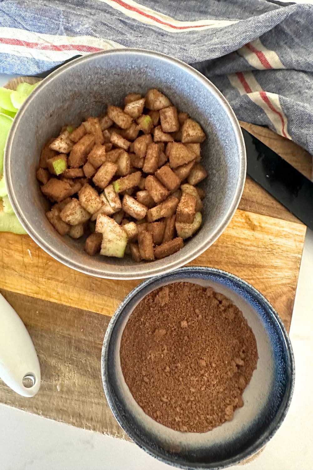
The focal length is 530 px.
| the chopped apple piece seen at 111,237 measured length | 1.2 inches |
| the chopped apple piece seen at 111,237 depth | 13.3 inches |
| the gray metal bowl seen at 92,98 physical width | 6.0 inches |
